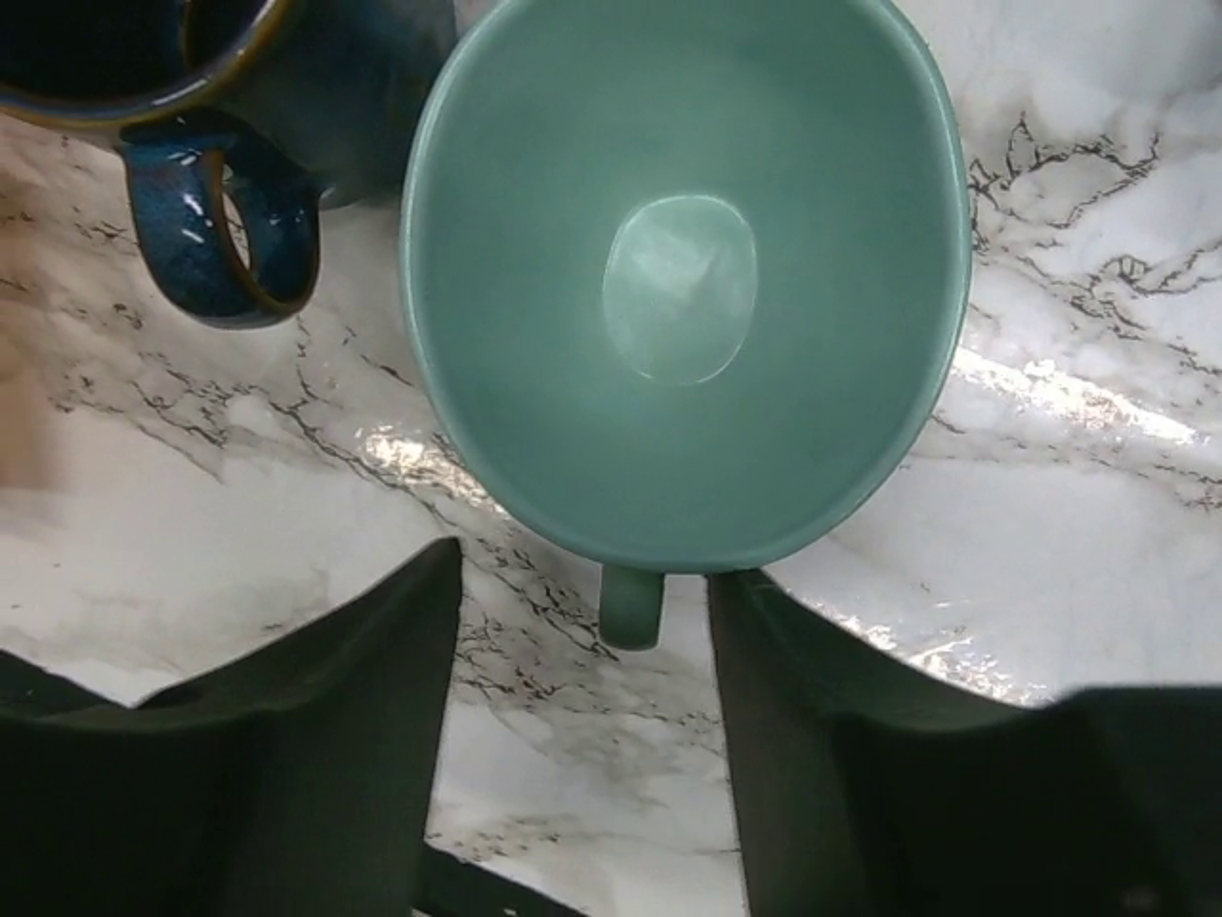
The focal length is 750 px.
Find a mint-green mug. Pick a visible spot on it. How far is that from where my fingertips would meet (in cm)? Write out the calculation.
Where the fingertips would meet: at (583, 562), depth ≈ 14.9 cm
Mint-green mug: at (690, 228), depth ≈ 16.8 cm
Forward = object depth − fingertip depth = 16.8 − 14.9 = 1.9 cm
Right of the fingertips ≈ 2.3 cm
Down from the fingertips ≈ -7.3 cm
Straight-line distance = √(forward² + right² + down²) = √(1.9² + 2.3² + (-7.3)²) = 7.9 cm
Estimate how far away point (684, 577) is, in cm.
18.3
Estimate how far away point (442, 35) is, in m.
0.14
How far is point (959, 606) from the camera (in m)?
0.18
